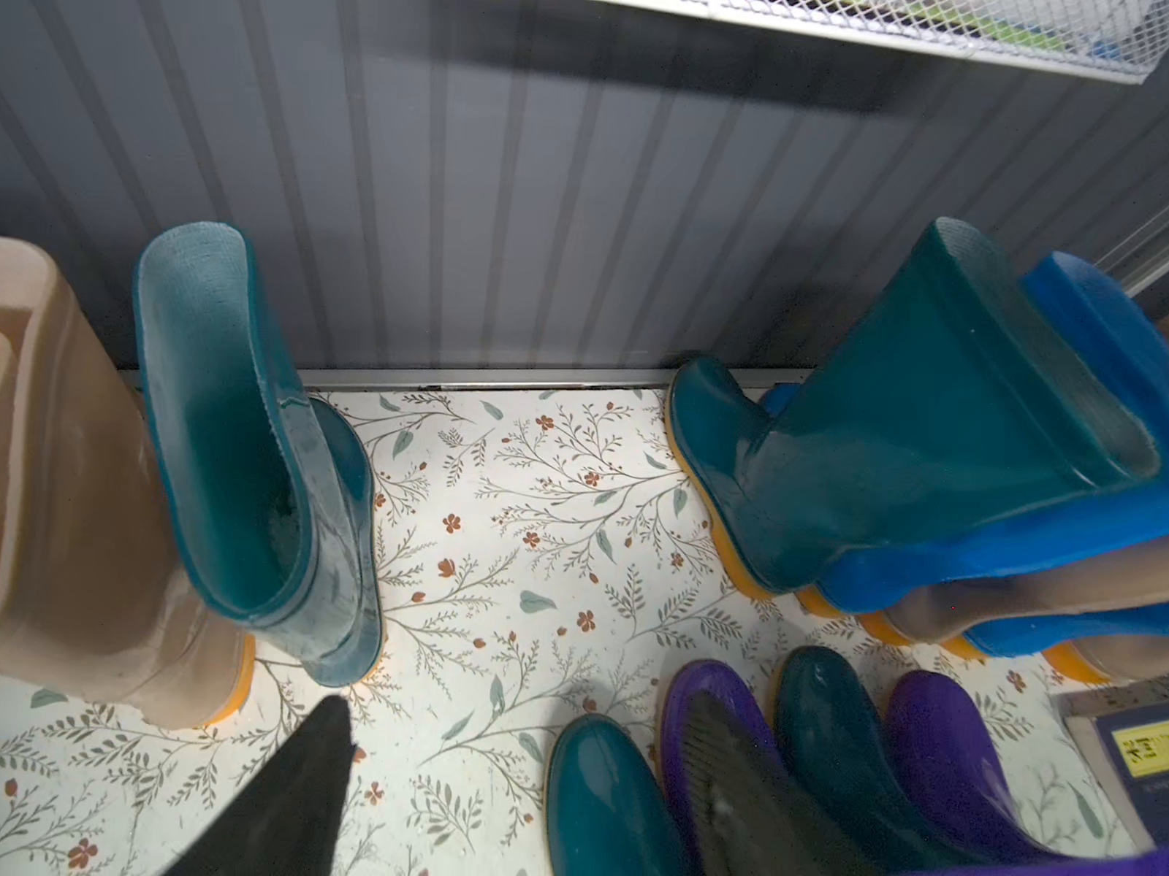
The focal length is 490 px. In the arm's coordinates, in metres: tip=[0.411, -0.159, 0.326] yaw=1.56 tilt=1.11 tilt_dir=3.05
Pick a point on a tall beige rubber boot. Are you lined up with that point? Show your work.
Tall beige rubber boot: at (33, 579)
Going straight down, the gripper lands at: (448, 792)
Offset right in the picture: about -0.133 m
Offset up in the picture: about 0.038 m
Picture right, in the arm's axes = (cos(yaw), sin(yaw)) = (cos(1.56), sin(1.56)) = (0.011, 1.000)
Picture up, in the arm's axes = (-sin(yaw), cos(yaw)) = (-1.000, 0.011)
Move = offset right * picture right + offset up * picture up = -0.133 * (0.011, 1.000) + 0.038 * (-1.000, 0.011) = (-0.039, -0.133) m
Target = tip + move = (0.411, -0.159) + (-0.039, -0.133) = (0.372, -0.292) m
Length of the move = sqrt((-0.039)^2 + (-0.133)^2) = 0.139 m
Lined up (within 0.02 m)? 0.139 >= 0.02, so no
